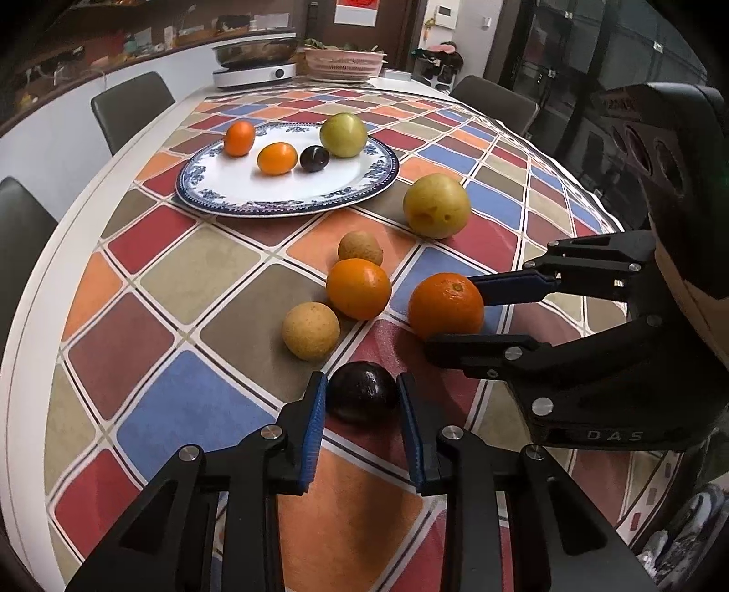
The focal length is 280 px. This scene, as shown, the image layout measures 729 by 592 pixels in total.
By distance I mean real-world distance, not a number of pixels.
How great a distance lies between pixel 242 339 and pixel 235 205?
0.355 feet

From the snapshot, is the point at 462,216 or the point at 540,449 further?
the point at 462,216

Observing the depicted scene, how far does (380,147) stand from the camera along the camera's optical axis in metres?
0.270

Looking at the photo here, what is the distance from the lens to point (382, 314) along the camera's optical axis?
0.515ft

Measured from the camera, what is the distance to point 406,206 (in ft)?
0.604

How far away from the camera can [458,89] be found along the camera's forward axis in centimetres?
72.4

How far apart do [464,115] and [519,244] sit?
1.740ft

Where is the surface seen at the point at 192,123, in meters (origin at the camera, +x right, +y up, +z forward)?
(-0.299, 0.329, 0.345)

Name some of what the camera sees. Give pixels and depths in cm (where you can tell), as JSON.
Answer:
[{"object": "plate", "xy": [365, 195], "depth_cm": 20.1}, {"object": "table", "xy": [28, 318]}, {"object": "dark plum", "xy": [362, 396], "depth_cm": 10.6}]

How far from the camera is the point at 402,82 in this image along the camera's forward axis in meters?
0.772

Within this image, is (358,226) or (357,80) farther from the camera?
(357,80)

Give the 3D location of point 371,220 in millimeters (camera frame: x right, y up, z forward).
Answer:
(8, 69, 207)

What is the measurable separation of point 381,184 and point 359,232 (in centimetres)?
8.2

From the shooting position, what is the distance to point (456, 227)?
180 millimetres

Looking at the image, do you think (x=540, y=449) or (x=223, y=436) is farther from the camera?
(x=223, y=436)

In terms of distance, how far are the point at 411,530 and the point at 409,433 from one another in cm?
5.6

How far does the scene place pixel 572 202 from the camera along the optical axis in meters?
0.330

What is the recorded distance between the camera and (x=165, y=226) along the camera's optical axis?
0.183 m
